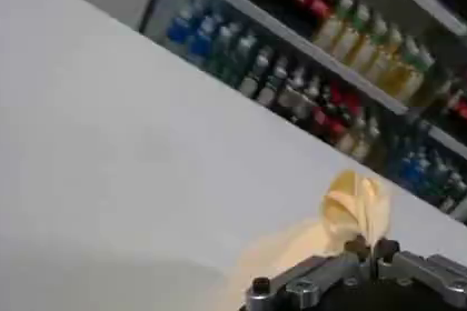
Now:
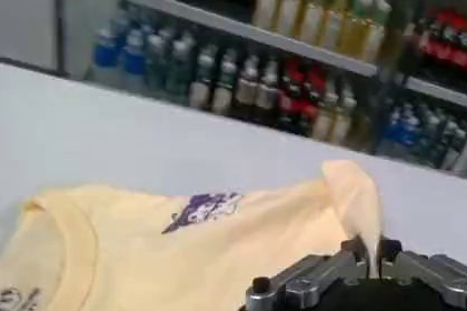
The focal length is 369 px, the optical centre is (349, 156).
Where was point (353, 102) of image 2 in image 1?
[377, 132]
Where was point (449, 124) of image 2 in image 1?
[454, 175]
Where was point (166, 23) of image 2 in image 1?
[234, 18]
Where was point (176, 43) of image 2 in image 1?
[241, 39]
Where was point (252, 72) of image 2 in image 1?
[299, 83]
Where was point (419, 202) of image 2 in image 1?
[439, 238]
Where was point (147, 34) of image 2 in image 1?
[219, 25]
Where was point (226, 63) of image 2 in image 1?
[278, 68]
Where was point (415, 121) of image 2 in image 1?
[425, 164]
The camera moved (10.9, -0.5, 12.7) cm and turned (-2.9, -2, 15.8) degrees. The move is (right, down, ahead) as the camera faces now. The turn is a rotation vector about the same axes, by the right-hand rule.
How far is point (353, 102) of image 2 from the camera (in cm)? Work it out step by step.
Same point in image 1: (377, 132)
Lens distortion: small
Corrected for the turn = (377, 132) rotated by (2.9, 2, -15.8) degrees = (380, 105)
Disparity in x = 380 − 353 = 27 px
Pixels from centre = 380 − 349 = 31 px
Depth = (focal length × move right − pixels from centre × move ahead) ÷ disparity = (369 × 10.9 − 31 × 12.7) ÷ 27 = (4022.1 − 393.7) ÷ 27 = 3628.4 ÷ 27 = 134.4 cm
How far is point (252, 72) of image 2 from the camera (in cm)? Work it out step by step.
Same point in image 1: (299, 83)
Lens distortion: small
Corrected for the turn = (299, 83) rotated by (2.9, 2, -15.8) degrees = (291, 79)
Disparity in x = 291 − 252 = 39 px
Pixels from centre = 291 − 349 = -58 px
Depth = (focal length × move right − pixels from centre × move ahead) ÷ disparity = (369 × 10.9 − (-58) × 12.7) ÷ 39 = (4022.1 − (-736.6)) ÷ 39 = 4758.7 ÷ 39 = 122.0 cm
